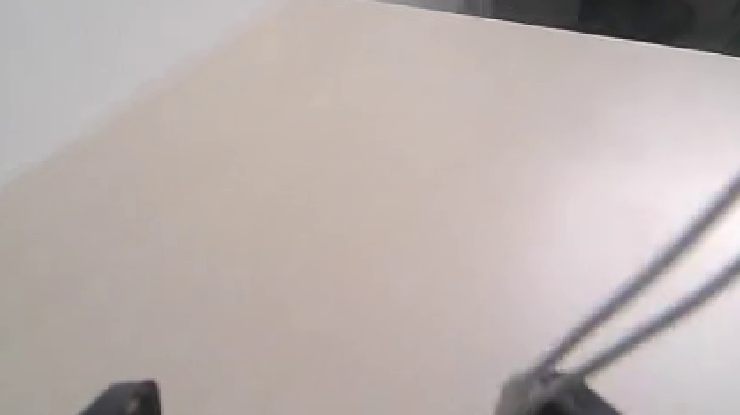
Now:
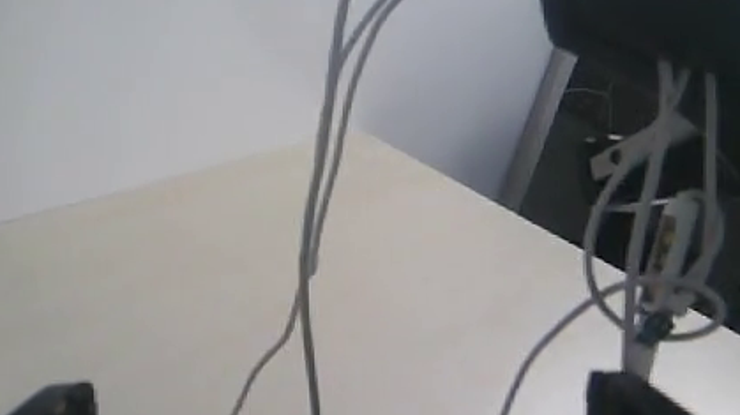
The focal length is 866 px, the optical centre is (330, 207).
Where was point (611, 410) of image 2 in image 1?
on the gripper
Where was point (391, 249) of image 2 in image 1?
[370, 101]
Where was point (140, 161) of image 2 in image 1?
[83, 99]
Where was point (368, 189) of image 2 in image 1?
[328, 47]
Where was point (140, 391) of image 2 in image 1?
[162, 331]
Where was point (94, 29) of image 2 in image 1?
out of view
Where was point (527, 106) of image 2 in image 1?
out of view
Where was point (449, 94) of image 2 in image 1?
out of view
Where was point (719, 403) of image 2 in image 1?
out of view
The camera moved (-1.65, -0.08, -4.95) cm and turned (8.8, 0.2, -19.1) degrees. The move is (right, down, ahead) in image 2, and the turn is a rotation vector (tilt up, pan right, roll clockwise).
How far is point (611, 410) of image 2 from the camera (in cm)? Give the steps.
In image 1: it moves with the camera, so can't triangulate
Depth ≈ 10.7 cm
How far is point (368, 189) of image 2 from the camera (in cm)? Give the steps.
In image 1: (328, 47)
Lens distortion: small
Corrected for the turn = (328, 47) rotated by (-8.8, -0.2, 19.1) degrees = (355, 187)
Parallax in x = 355 − 368 = -13 px
Pixels from centre = 355 − 330 = 25 px
Depth = (focal length × move right − pixels from centre × move ahead) / parallax = (866 × (-1.65) − 25 × (-4.95)) / (-13) = (-1428.9 − (-123.75)) / (-13) = -1305.15 / (-13) = 100.4 cm
